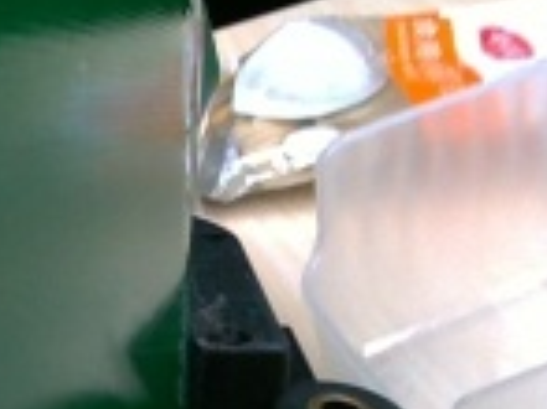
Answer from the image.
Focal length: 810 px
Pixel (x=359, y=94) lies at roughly 0.427 m from the camera.
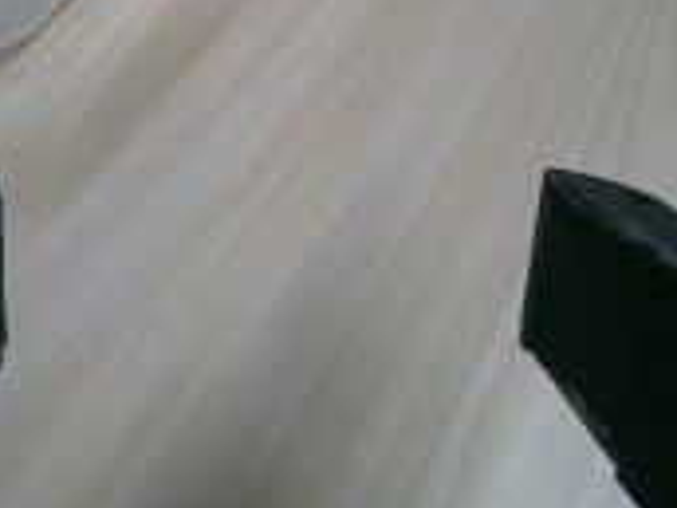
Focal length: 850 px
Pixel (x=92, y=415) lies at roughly 0.140 m from the camera.
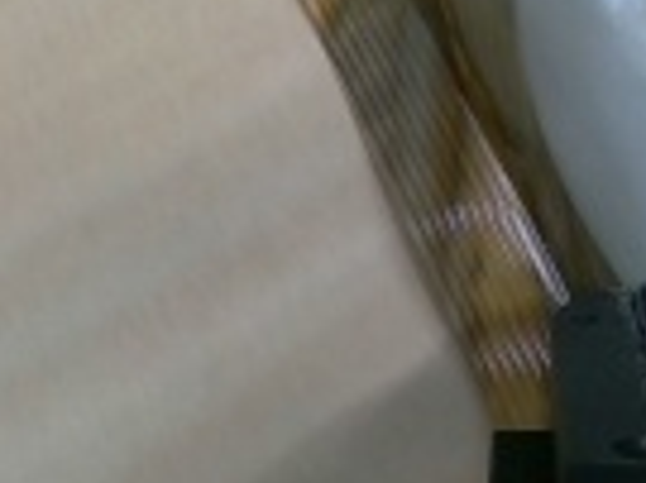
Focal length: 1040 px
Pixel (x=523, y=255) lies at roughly 0.119 m from the camera.
